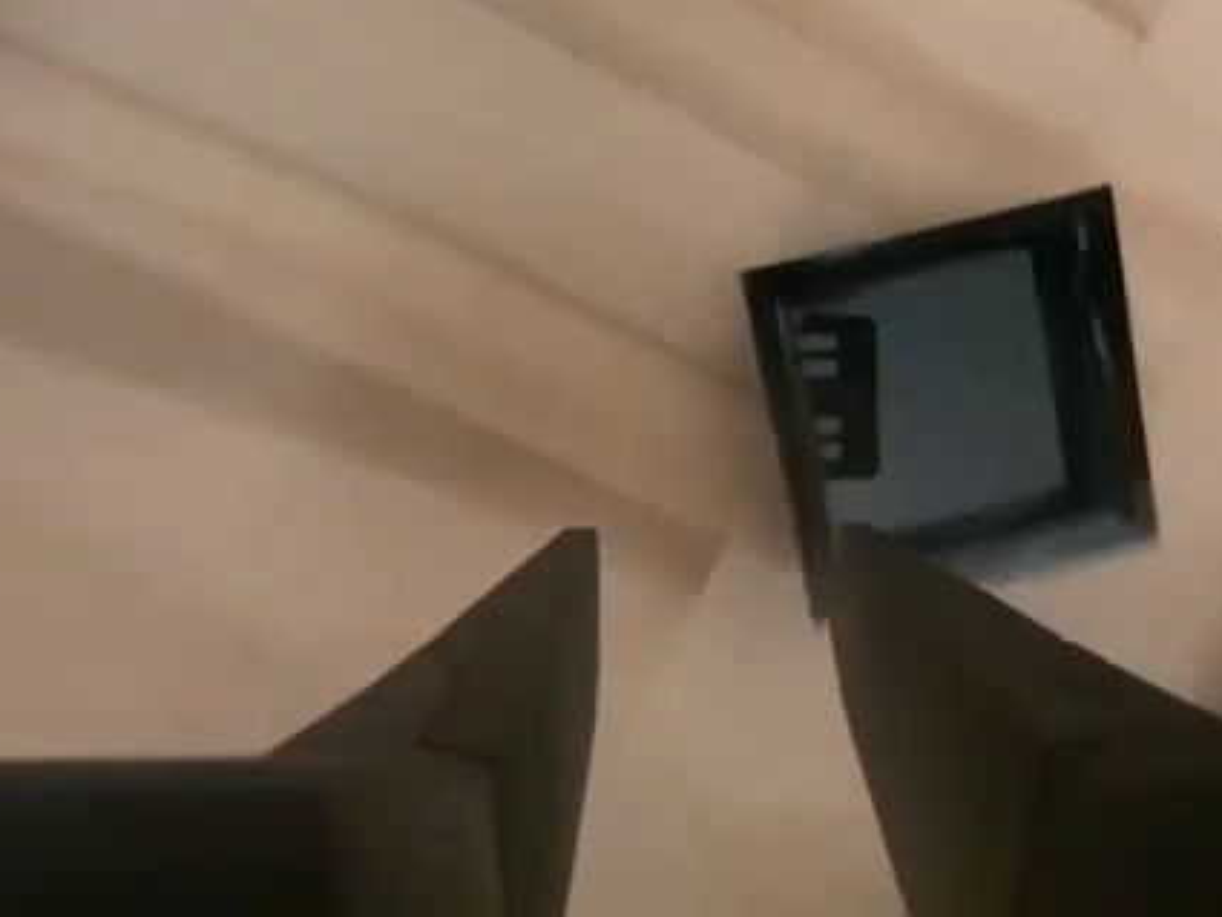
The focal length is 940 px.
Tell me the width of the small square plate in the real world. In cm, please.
about 6.5 cm
